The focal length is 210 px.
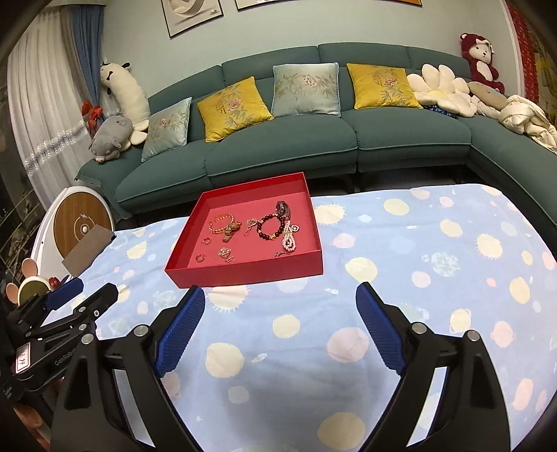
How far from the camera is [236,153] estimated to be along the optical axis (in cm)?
93.2

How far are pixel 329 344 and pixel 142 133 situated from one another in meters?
1.75

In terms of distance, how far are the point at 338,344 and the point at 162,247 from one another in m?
0.41

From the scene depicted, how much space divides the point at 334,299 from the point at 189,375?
216 millimetres

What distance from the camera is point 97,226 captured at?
555 millimetres

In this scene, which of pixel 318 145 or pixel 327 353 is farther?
pixel 318 145

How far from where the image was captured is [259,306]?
276mm

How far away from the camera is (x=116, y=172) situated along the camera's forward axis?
1095 millimetres

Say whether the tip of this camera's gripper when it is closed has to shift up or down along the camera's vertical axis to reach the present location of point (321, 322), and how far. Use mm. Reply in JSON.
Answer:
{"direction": "down", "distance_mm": 82}

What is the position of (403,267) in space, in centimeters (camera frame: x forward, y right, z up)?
(26.9, 18.1, -6.1)

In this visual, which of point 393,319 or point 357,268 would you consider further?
point 357,268

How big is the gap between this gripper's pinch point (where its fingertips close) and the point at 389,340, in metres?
0.07

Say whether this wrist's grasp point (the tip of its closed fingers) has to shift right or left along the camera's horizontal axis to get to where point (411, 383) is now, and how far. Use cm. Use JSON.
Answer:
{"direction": "right", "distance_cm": 4.0}

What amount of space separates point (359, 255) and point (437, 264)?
0.13 metres

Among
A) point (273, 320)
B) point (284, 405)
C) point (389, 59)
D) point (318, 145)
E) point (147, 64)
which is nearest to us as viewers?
point (284, 405)

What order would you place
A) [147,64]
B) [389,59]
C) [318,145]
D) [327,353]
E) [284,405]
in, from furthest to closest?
[147,64], [389,59], [318,145], [327,353], [284,405]

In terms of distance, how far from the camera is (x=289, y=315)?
0.26 metres

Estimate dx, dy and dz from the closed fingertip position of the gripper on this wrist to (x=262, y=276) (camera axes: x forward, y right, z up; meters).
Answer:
(0.170, -0.024, -0.037)

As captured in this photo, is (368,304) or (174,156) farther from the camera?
(174,156)

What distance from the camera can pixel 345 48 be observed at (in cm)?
106.5

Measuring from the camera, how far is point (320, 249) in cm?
27.0

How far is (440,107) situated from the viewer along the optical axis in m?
0.84

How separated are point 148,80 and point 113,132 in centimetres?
72.2

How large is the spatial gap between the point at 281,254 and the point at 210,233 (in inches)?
6.76

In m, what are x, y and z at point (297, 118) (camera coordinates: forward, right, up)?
(1.060, 0.100, 0.585)

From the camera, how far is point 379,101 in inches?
38.73

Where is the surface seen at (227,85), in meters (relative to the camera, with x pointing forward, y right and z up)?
(1.304, -0.378, 1.032)
